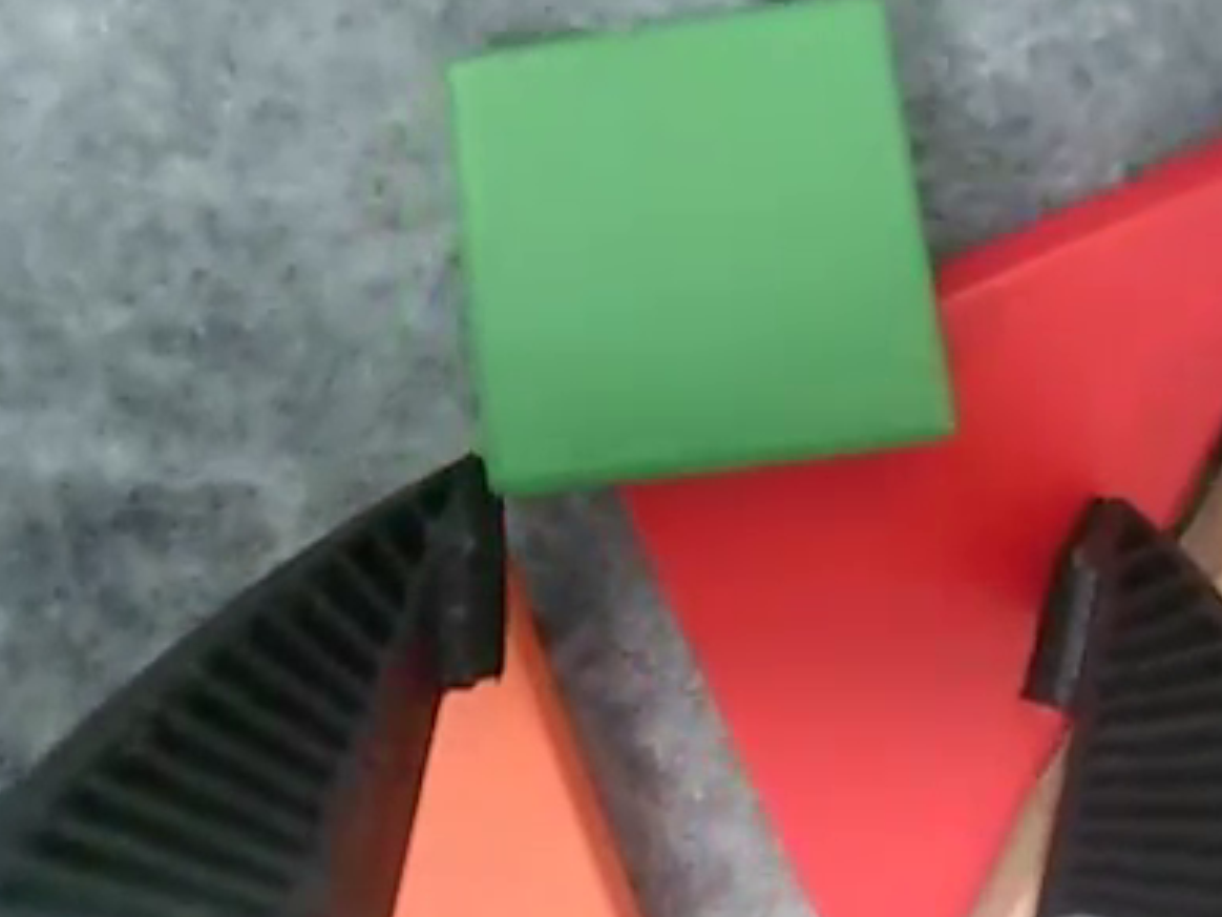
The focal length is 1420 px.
Scanning the photo from its left edge to its right, does the centre come after or before the red triangle?
Before.
Using top-left origin pixel coordinates, which of the red triangle or the green square has the minimum vertical coordinate?
The green square.
After turning the picture upside down, would the red triangle end up nearer the top edge than the green square?
Yes.
